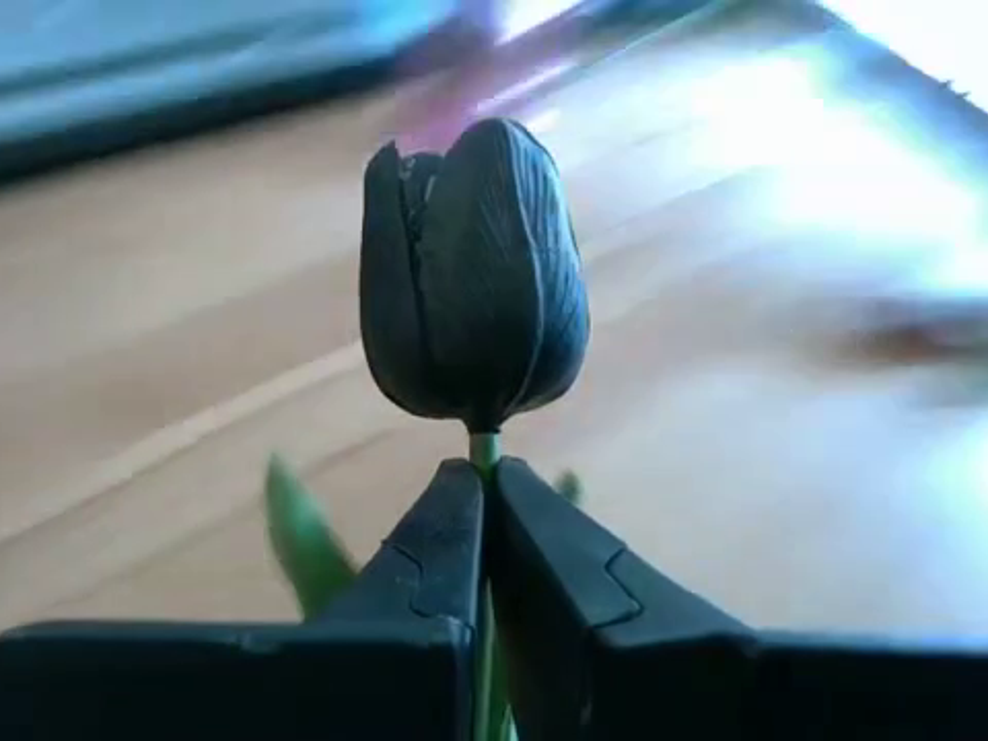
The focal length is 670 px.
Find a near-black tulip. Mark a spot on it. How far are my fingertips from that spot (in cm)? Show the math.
Where the fingertips would meet: pixel (463, 493), depth ≈ 11.0 cm
Near-black tulip: pixel (470, 266), depth ≈ 10.2 cm
Ahead = object depth − fingertip depth = 10.2 − 11.0 = -0.8 cm
Right of the fingertips ≈ 0.0 cm
Down from the fingertips ≈ -3.6 cm
Straight-line distance = √(ahead² + right² + down²) = √((-0.8)² + 0.0² + (-3.6)²) = 3.7 cm
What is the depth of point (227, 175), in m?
0.34
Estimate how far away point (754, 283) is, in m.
0.38
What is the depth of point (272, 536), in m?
0.24
